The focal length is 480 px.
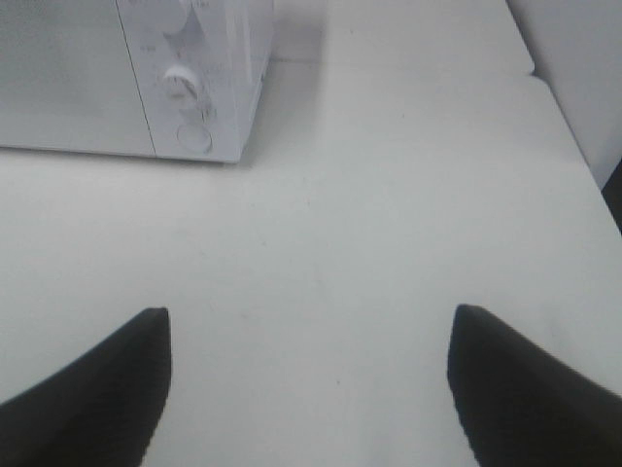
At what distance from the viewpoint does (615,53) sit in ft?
1.746

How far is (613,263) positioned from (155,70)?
0.477 m

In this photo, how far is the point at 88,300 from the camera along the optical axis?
0.431 meters

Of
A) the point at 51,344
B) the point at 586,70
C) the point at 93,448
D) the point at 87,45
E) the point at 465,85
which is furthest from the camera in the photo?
the point at 465,85

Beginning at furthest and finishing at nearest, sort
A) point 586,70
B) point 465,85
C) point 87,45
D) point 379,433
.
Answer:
1. point 465,85
2. point 586,70
3. point 87,45
4. point 379,433

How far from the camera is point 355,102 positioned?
653mm

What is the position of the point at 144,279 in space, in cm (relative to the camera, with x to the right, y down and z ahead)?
(-15.2, 6.0, 44.7)

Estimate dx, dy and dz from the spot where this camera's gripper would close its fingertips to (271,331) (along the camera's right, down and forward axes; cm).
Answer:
(-3.3, 6.8, 29.3)

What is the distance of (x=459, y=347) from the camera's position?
11.5 centimetres

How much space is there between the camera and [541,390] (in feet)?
0.265

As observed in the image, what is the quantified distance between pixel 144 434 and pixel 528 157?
1.890 feet

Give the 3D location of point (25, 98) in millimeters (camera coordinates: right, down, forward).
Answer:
(-286, -116, 492)

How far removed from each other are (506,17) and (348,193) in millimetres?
532

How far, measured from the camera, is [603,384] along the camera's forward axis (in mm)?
389

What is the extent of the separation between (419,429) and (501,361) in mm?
301

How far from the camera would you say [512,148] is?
0.594m

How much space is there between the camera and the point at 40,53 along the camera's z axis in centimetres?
45.5

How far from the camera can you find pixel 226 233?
0.487 metres

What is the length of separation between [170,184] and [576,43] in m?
0.533

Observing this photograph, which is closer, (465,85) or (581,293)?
(581,293)

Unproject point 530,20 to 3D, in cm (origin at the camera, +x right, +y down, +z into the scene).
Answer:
(34.9, -30.7, 77.8)

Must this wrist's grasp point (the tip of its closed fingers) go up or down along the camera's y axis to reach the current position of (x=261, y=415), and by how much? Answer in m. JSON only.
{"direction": "down", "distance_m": 0.120}

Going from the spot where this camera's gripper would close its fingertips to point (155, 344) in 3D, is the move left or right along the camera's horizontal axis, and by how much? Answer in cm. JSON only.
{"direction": "left", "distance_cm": 3.4}

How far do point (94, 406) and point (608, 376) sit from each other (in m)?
0.431

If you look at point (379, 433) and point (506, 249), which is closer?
point (379, 433)

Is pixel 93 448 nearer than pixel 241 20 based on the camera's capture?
Yes

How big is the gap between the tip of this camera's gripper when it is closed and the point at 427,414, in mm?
290
